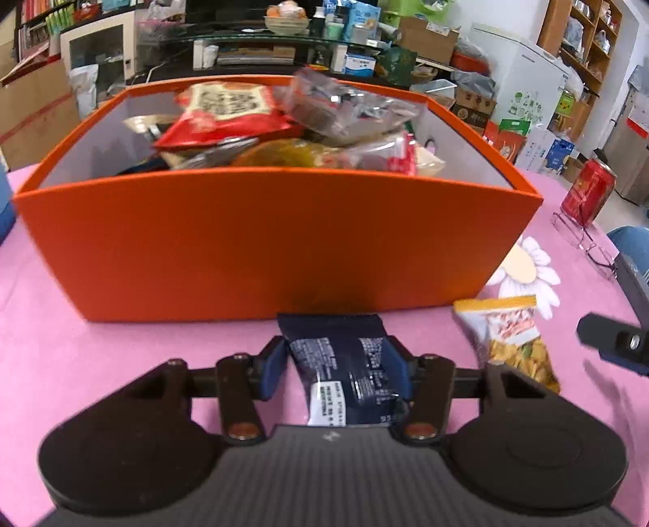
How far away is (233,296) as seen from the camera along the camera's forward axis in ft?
0.500

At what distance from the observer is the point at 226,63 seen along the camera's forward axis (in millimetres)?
1064

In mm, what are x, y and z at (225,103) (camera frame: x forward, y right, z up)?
(159, -68, 104)

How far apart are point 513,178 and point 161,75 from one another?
1477 millimetres

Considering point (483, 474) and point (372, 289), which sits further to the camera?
point (372, 289)

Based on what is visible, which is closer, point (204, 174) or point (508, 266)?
point (204, 174)

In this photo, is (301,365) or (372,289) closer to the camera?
(301,365)

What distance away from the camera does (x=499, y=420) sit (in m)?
0.058

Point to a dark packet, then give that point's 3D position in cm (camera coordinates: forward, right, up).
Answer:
(345, 365), at (14.5, 0.5, -4.7)

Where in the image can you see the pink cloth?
(61,345)

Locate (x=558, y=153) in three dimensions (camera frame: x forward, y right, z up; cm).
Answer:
(158.8, 158.8, 83.1)

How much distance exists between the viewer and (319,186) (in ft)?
0.364

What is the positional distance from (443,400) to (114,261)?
0.481 ft

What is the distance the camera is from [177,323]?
0.533ft

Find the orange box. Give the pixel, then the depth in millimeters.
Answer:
[276,243], 129 millimeters

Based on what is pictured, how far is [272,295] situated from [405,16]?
170.6cm

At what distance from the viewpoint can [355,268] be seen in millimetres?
154

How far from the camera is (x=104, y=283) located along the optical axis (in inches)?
4.94

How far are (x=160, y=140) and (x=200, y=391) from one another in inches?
5.15

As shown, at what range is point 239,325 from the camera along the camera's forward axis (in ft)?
0.560
